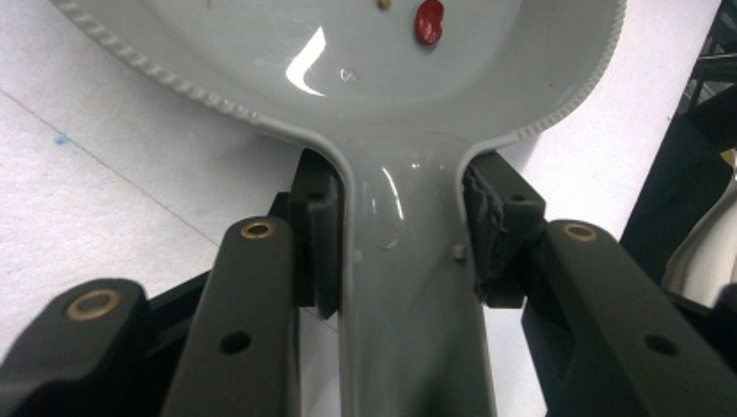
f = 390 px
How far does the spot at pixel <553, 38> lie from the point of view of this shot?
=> Somewhere near 11.6 cm.
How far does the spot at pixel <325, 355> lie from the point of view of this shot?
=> Somewhere near 10.4 cm.
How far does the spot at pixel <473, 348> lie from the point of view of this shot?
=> Somewhere near 7.7 cm.
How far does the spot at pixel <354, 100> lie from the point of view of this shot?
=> Somewhere near 10.9 cm.
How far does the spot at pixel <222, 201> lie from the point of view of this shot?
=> Somewhere near 10.2 cm.
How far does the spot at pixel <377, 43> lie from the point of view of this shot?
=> Somewhere near 11.4 cm.
